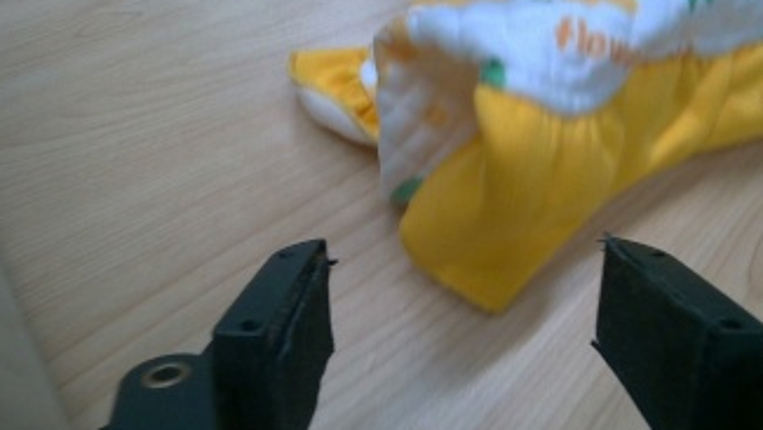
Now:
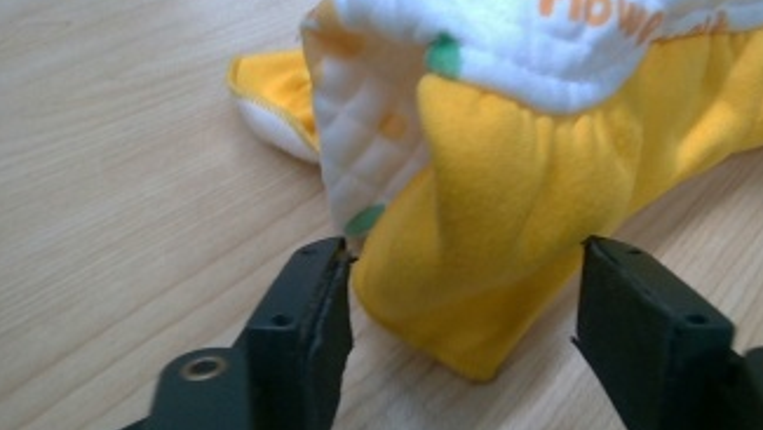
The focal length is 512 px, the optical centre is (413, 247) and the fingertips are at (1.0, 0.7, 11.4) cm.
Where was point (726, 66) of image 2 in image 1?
[693, 85]
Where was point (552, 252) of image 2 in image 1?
[556, 216]
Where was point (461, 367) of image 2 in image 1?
[480, 303]
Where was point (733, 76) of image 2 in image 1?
[698, 92]
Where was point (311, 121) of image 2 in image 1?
[363, 108]
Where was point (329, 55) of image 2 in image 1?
[392, 60]
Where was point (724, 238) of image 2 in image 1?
[687, 217]
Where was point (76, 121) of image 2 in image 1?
[155, 99]
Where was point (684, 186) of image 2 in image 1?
[657, 176]
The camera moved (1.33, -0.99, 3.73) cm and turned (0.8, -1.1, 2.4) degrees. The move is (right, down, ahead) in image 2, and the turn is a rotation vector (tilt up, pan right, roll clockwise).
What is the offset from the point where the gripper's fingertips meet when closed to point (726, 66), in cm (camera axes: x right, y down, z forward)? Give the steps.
Match in image 1: (693, 85)
Lens distortion: small
Corrected for the turn = (693, 85) rotated by (-0.8, 1.1, -2.4) degrees = (698, 79)
Parallax in x = 698 - 726 = -28 px
Pixels from centre = 698 - 413 = 285 px
Depth = (focal length * move right - pixels from centre * move ahead) / parallax = (512 * 1.33 - 285 * 3.73) / (-28) = (680.96 - 1063.05) / (-28) = -382.09 / (-28) = 13.6 cm
Right of the camera: about 8.5 cm
Down from the camera: about -4.8 cm
Offset = (right, down, depth) - fingertips = (8.5, -4.8, 13.6) - (1.0, 0.7, 11.4) = (7.5, -5.5, 2.2) cm
Is that point where the fingertips would close? no
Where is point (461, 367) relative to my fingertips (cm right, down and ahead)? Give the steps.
Match in image 1: (480, 303)
Lens distortion: small
Corrected for the turn = (480, 303) rotated by (-0.8, 1.1, -2.4) degrees = (493, 307)
Parallax in y = 307 - 367 = -60 px
Pixels from centre = 307 - 247 = 60 px
Depth = (focal length * move down - pixels from centre * move ahead) / parallax = (512 * (-0.99) - 60 * 3.73) / (-60) = (-506.88 - 223.8) / (-60) = -730.68 / (-60) = 12.2 cm
Right of the camera = (x - centre x) * depth / focal length = (461 - 413) * 12.2 / 512 = 1.1 cm
Down from the camera = (y - centre y) * depth / focal length = (367 - 247) * 12.2 / 512 = 2.9 cm
Offset = (right, down, depth) - fingertips = (1.1, 2.9, 12.2) - (1.0, 0.7, 11.4) = (0.1, 2.2, 0.8) cm
Is that point where the fingertips would close? no
